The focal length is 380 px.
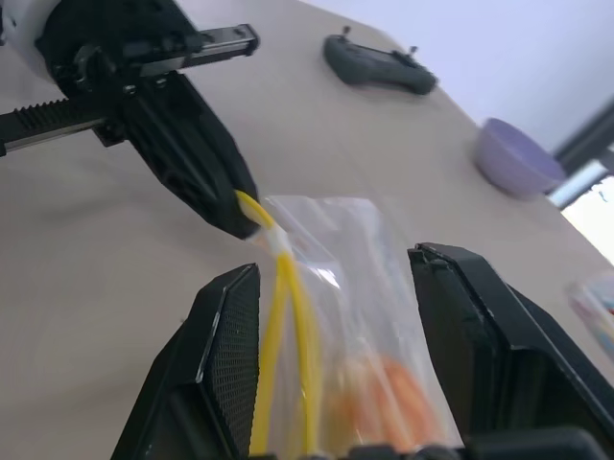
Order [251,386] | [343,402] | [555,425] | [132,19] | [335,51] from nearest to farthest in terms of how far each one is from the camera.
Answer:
[555,425], [251,386], [132,19], [343,402], [335,51]

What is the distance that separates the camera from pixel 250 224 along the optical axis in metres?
0.16

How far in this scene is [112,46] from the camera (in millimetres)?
132

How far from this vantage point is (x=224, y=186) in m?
0.15

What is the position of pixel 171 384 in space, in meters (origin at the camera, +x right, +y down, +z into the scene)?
(-0.021, 0.025, 0.060)

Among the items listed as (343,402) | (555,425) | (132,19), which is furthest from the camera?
(343,402)

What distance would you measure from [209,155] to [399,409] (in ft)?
0.50

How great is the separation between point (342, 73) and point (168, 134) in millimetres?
381

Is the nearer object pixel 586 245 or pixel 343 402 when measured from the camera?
pixel 343 402

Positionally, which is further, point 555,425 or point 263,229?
point 263,229

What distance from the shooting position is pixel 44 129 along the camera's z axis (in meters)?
0.13

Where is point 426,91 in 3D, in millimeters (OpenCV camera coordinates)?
(194, -221, 598)

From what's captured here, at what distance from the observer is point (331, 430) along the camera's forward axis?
17.0cm

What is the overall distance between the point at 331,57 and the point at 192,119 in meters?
0.38

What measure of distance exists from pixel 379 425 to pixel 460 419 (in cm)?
12.3

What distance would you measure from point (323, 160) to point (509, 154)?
0.28m

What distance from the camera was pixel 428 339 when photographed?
0.282 ft

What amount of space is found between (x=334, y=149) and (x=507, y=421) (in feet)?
0.99

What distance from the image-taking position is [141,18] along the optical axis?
137 mm

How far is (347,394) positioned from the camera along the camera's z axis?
183 mm

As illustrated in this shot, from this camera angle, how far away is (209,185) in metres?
0.14

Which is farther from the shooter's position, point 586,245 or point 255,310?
point 586,245

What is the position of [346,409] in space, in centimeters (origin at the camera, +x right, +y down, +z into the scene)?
(2.0, 8.5, 17.8)
